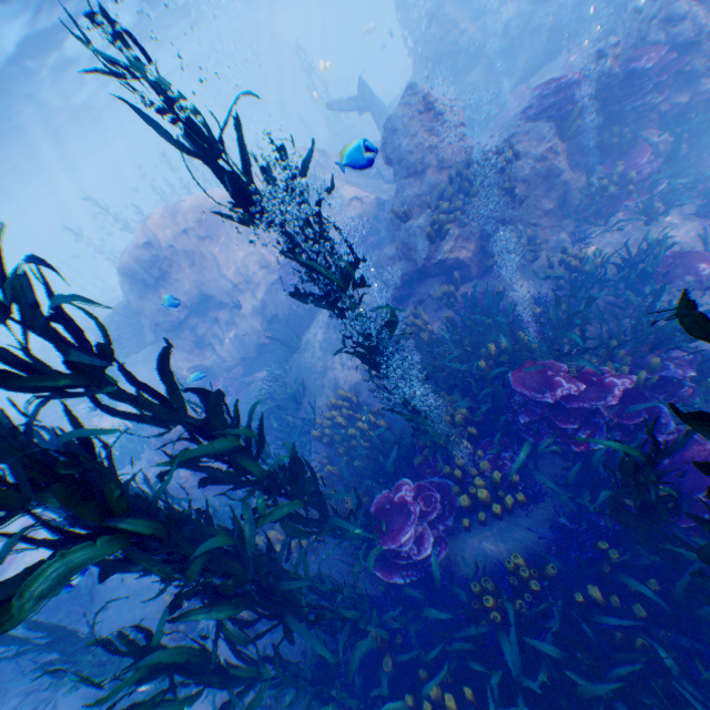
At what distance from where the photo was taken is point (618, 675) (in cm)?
387

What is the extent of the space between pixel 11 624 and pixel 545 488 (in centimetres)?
640

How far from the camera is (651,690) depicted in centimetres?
381

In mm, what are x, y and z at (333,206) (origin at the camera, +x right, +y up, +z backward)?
(-853, 5837, -13992)

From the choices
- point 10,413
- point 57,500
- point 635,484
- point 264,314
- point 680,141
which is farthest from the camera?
point 10,413

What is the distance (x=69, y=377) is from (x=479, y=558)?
5955 mm

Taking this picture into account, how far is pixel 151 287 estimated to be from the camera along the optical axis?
44.5ft

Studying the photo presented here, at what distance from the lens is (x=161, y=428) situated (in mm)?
10578

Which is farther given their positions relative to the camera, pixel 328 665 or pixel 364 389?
pixel 364 389

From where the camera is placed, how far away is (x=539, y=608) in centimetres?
470

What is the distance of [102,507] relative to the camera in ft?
8.50

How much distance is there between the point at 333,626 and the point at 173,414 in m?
3.79

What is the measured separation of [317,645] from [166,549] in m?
1.85

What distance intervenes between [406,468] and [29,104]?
29.2 meters

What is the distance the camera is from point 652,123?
28.0 ft

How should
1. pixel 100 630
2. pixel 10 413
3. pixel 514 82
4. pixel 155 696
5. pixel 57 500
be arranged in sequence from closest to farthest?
pixel 57 500
pixel 155 696
pixel 100 630
pixel 514 82
pixel 10 413

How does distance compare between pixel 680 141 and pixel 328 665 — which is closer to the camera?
pixel 328 665

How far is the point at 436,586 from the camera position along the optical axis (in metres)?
5.42

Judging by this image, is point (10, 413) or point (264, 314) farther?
point (10, 413)

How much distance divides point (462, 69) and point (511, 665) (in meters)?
23.4

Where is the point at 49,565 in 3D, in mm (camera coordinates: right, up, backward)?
(-1949, -1341, -2264)

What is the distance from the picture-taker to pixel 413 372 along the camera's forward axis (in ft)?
28.1

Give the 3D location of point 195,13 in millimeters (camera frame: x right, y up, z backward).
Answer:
(-11982, 25675, -26719)
